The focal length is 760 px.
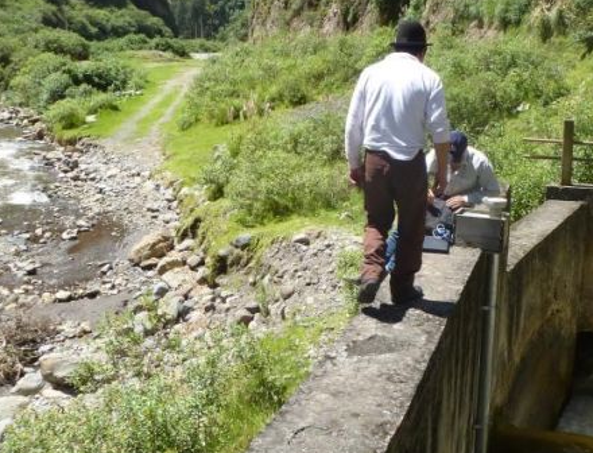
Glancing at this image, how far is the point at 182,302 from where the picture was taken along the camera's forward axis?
1245 cm

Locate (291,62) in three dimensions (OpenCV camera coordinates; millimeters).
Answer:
(-177, -6564, 30166)

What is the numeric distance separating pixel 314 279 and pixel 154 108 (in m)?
27.9

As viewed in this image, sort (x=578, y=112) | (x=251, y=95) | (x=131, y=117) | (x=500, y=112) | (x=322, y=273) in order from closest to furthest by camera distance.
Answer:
(x=322, y=273) < (x=578, y=112) < (x=500, y=112) < (x=251, y=95) < (x=131, y=117)

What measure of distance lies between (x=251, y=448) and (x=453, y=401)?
87.8 inches

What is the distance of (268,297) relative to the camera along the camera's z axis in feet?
35.8

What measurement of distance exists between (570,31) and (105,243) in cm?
1436

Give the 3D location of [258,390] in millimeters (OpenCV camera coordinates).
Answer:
(-297, 1298, 6231)

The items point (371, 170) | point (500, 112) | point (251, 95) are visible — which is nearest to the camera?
point (371, 170)

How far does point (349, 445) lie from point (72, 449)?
11.1 feet

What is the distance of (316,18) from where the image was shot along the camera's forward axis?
47.6 m

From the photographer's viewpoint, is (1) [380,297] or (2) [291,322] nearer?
(1) [380,297]

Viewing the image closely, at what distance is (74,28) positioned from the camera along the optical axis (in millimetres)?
73247

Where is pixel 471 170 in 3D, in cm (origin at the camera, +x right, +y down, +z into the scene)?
(159, -51, 681)

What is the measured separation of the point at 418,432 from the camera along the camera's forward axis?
4353 millimetres

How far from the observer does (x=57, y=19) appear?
7053 centimetres

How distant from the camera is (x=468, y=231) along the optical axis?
6.00m

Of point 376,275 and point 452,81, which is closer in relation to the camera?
point 376,275

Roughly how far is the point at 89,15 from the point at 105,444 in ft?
260

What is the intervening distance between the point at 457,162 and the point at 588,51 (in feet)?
53.8

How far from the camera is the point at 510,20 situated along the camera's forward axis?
2515 cm

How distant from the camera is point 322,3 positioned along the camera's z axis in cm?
4749

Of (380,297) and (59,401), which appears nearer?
(380,297)
